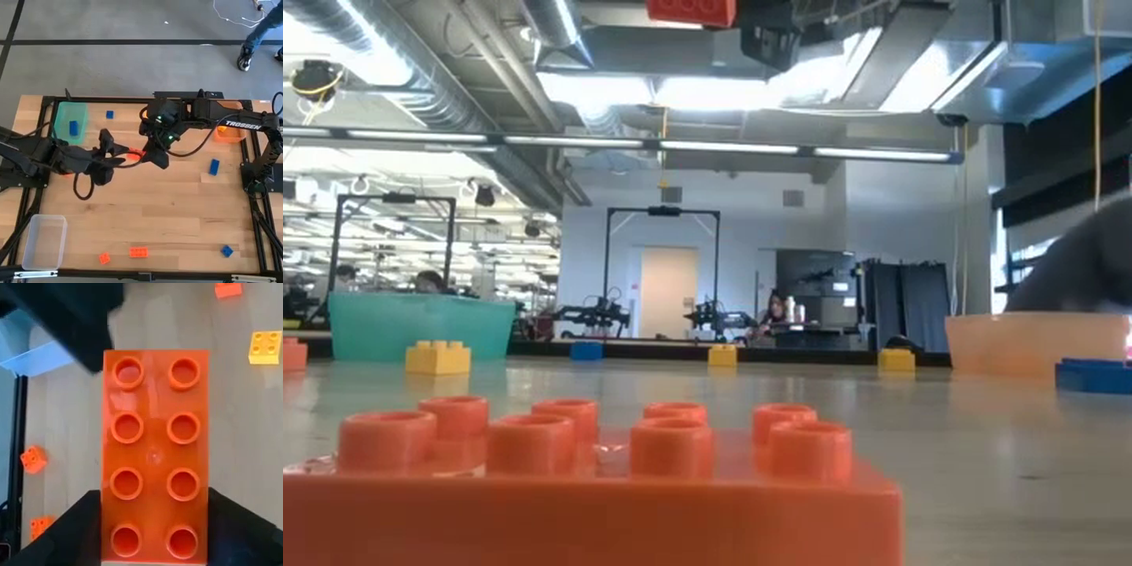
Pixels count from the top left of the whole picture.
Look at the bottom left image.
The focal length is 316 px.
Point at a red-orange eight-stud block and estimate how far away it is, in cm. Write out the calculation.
Location: (156, 457)
Opposite edges: (154, 350), (154, 563)
Span in the image = 563 - 350 = 213 px
Real span ≈ 6.3 cm
Depth = focal length * real span / span in the image = 316 * 6.3 / 213 = 9.3 cm
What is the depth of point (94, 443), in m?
0.465
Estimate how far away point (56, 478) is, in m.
0.484
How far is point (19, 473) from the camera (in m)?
0.522
